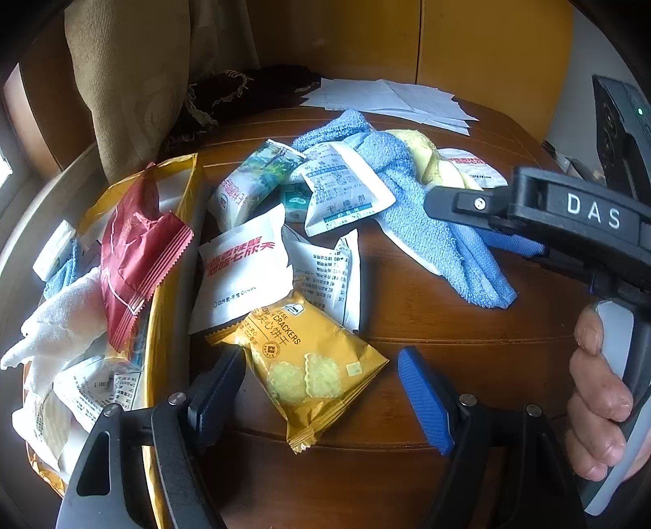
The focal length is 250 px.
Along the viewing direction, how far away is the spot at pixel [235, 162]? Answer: Along the camera's viewing axis, the spot at pixel [235, 162] is 25.9cm out.
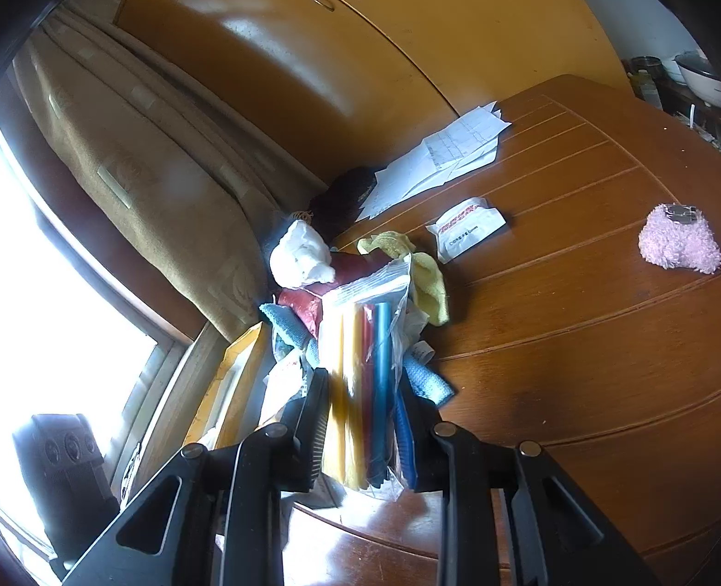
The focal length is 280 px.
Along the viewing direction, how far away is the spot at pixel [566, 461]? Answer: Along the camera's viewing axis, the spot at pixel [566, 461] is 8.7cm out.
